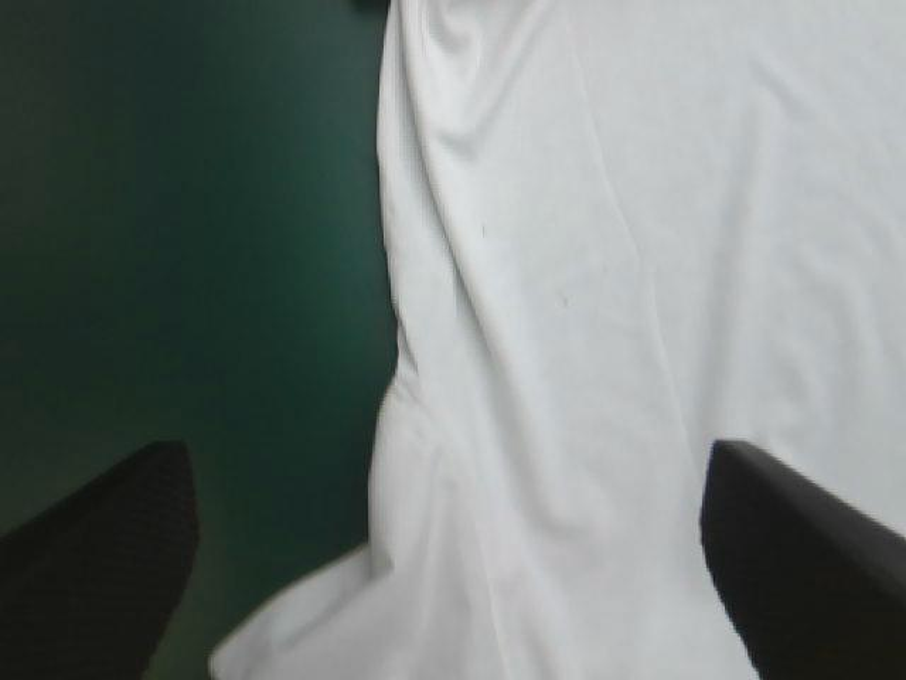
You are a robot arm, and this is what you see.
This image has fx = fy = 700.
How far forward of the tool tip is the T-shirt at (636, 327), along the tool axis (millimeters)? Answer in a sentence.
Along the gripper's pointing direction, the T-shirt at (636, 327) lies ahead of the fingertips by 207 mm.
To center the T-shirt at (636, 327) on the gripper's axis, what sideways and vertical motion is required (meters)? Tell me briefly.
You'd move 0.091 m right and 0.057 m down.
